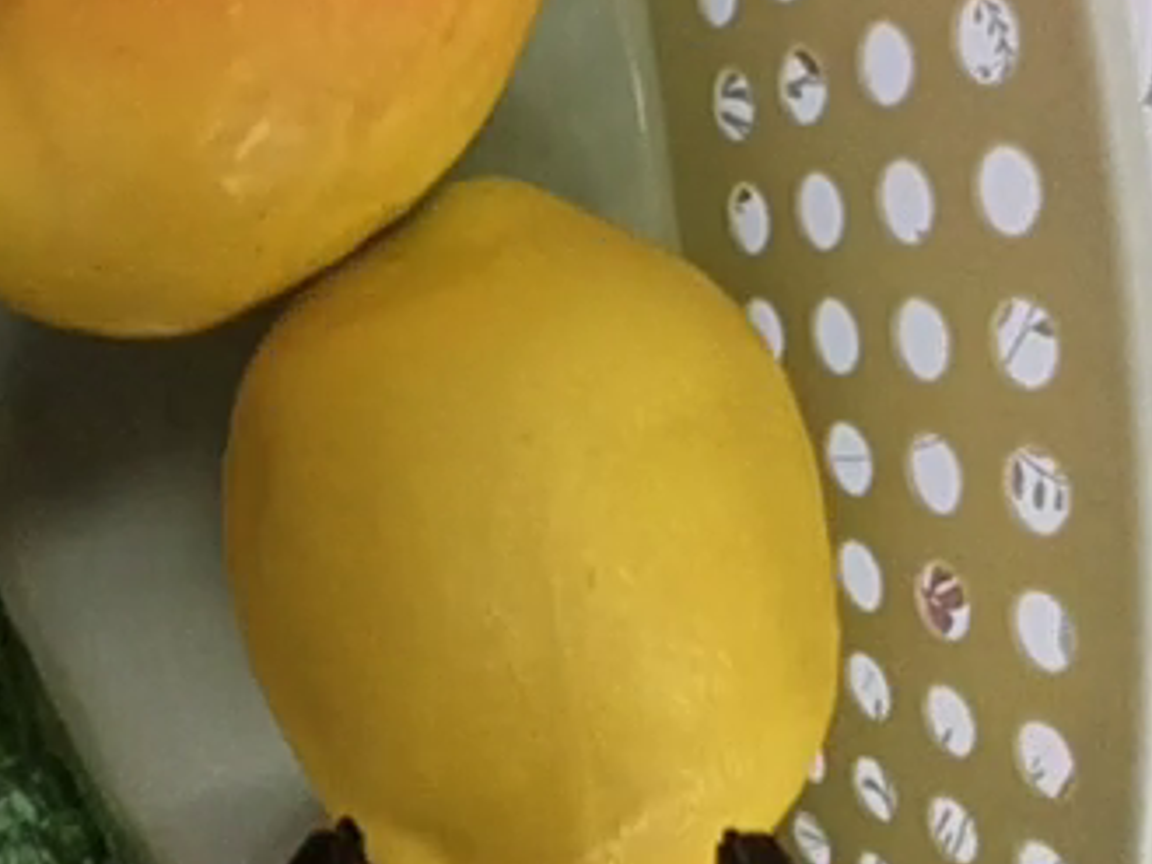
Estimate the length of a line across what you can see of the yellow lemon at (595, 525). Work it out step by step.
Real size ~ 6.3 cm
Endpoints: (294, 744), (787, 387)
Size in pixels = sqrt((787 - 294)**2 + (744 - 387)**2) = 609 px
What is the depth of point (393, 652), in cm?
10.6
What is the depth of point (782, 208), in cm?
14.4
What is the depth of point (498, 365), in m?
0.108
